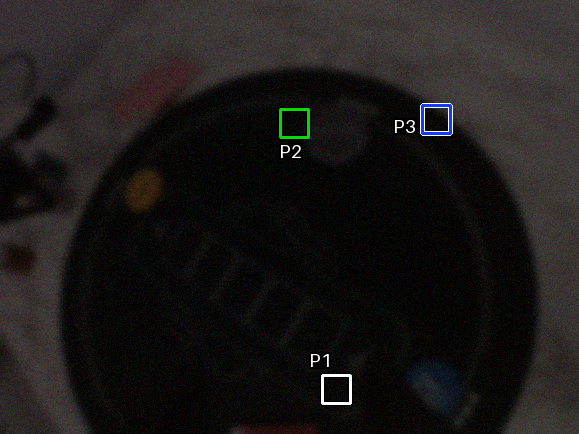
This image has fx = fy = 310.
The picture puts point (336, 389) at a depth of 205 mm.
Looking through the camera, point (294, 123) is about 299 mm away.
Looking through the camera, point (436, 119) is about 261 mm away.
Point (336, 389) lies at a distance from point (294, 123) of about 240 mm.
